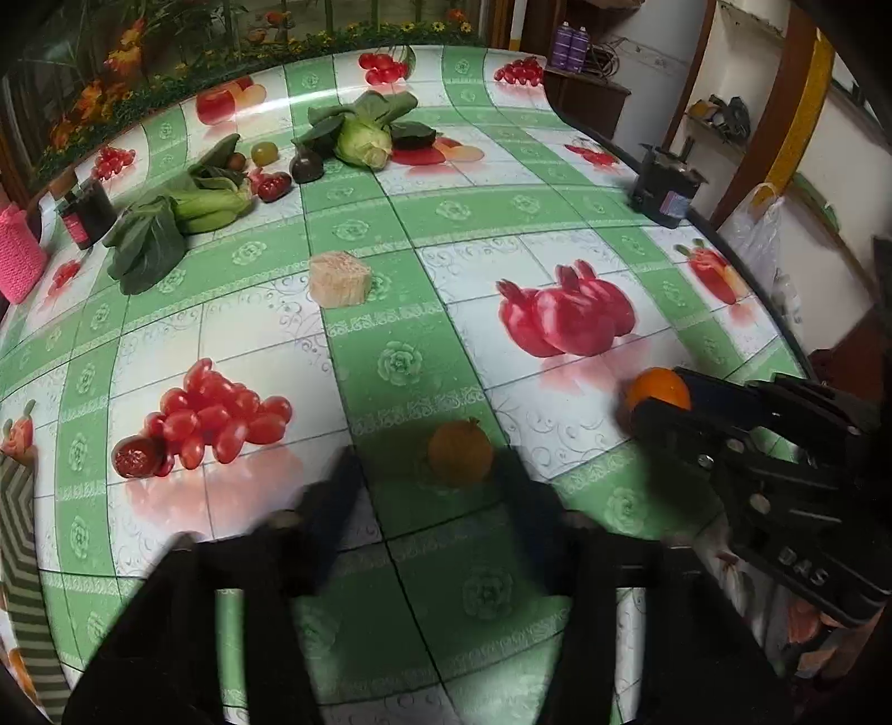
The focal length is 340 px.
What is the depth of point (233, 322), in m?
0.157
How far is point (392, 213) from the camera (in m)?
0.208
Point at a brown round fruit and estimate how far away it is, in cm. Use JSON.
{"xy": [460, 449], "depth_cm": 11.3}
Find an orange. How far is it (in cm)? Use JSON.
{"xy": [661, 383], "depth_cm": 12.1}
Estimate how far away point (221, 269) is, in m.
0.176
